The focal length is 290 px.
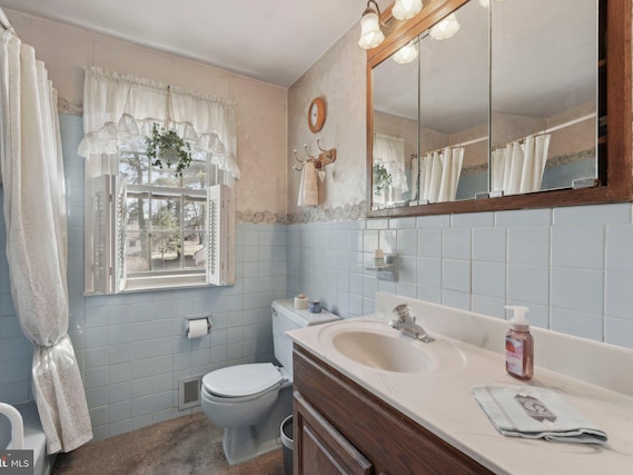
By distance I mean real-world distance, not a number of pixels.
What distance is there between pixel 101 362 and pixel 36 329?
1.59ft

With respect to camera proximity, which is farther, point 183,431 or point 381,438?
point 183,431

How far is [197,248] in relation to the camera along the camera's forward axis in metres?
2.14

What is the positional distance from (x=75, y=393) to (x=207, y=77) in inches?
79.9

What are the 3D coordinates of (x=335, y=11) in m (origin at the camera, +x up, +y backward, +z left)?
(1.18, -1.52, -0.10)

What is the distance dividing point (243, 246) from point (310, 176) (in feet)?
2.48

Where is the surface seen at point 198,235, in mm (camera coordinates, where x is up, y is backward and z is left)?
(16, -2140, 872)

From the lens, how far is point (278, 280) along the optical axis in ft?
7.53

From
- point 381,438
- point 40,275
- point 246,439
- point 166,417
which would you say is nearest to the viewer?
point 381,438

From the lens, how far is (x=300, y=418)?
1053 millimetres

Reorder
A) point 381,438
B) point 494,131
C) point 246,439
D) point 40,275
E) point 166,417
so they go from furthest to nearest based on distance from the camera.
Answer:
1. point 166,417
2. point 246,439
3. point 40,275
4. point 494,131
5. point 381,438

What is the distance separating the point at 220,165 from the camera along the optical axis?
2049 millimetres

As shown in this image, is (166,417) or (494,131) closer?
(494,131)

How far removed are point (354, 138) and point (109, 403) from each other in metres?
2.12

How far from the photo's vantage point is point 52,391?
1.40 m

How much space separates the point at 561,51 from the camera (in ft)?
2.72

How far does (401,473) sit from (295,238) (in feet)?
5.43

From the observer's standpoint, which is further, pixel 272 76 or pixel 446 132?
pixel 272 76

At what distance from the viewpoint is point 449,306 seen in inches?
43.6

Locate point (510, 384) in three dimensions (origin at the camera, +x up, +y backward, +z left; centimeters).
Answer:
(-37, -75, -49)

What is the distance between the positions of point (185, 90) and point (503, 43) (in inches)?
70.4

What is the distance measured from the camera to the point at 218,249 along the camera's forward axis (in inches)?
77.6

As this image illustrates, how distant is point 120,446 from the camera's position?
65.6 inches
